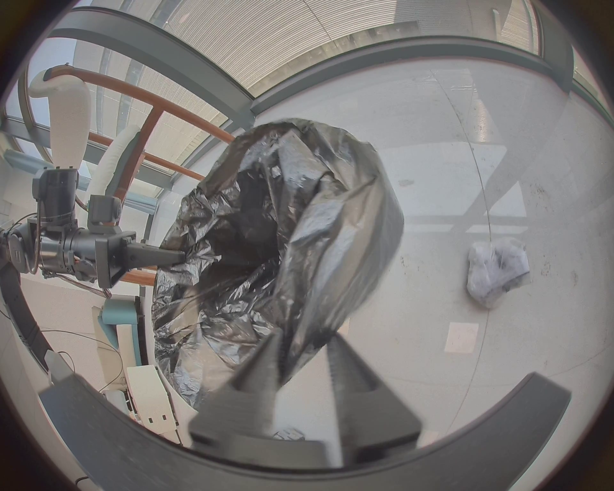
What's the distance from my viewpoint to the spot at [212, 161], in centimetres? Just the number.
85.4

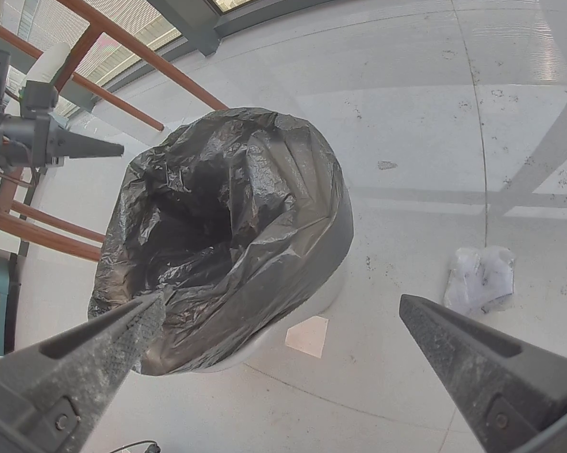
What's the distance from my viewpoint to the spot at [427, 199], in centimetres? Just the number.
33.8

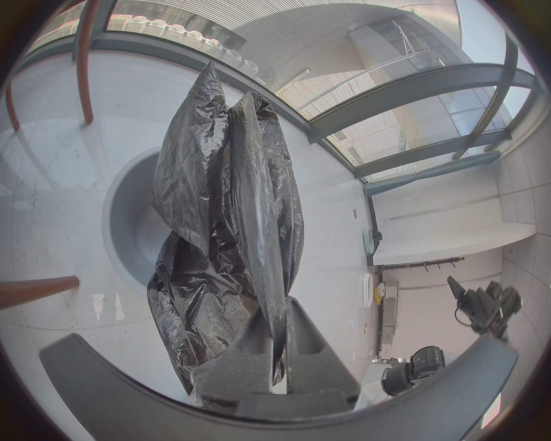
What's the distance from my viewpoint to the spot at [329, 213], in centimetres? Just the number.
109.2

